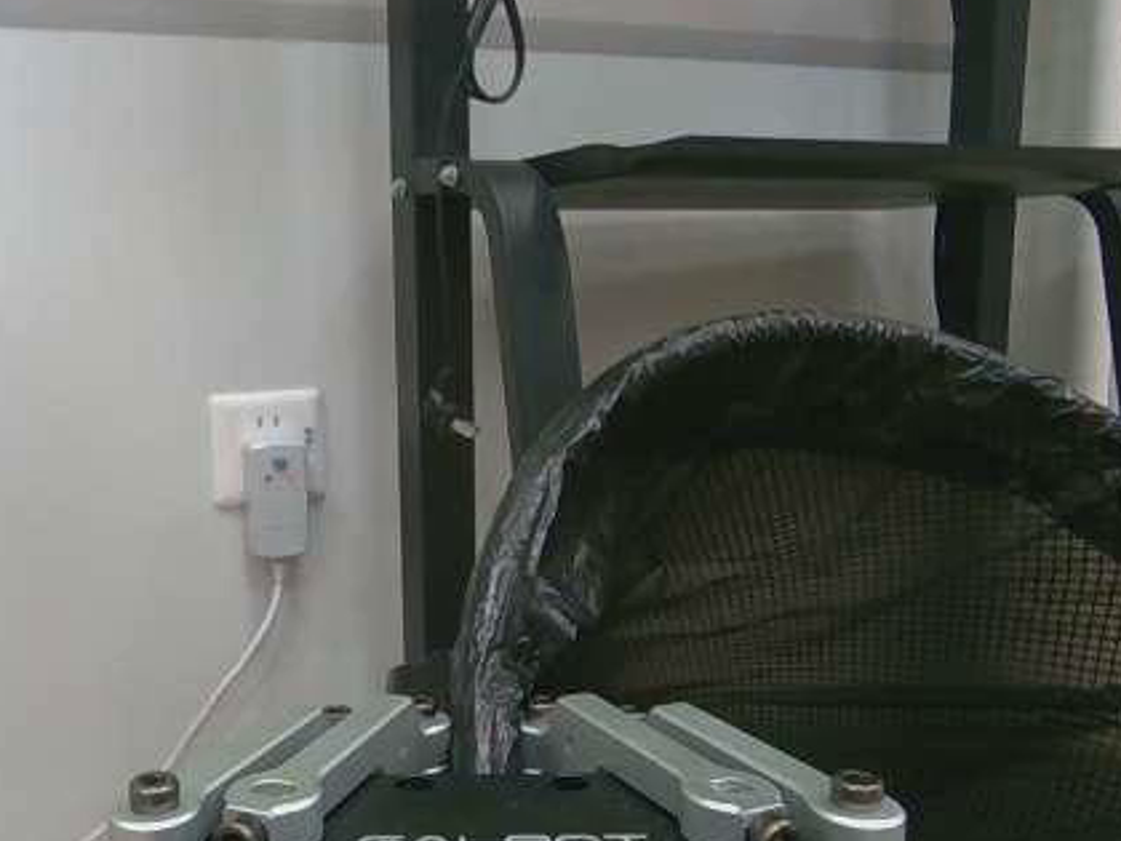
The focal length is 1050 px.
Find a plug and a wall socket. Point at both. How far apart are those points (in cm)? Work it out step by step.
Plug: pixel (278, 468), depth ≈ 76.8 cm
Wall socket: pixel (246, 420), depth ≈ 77.7 cm
Difference across the image ≈ 4.3 cm
Depth difference = 77.7 - 76.8 = 0.9 cm
Straight-line distance = √(difference across the image² + depth difference²) = √(4.3² + 0.9²) = 4.4 cm
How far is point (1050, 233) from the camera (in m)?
0.92
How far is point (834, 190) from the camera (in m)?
0.68
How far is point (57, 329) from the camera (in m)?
0.73
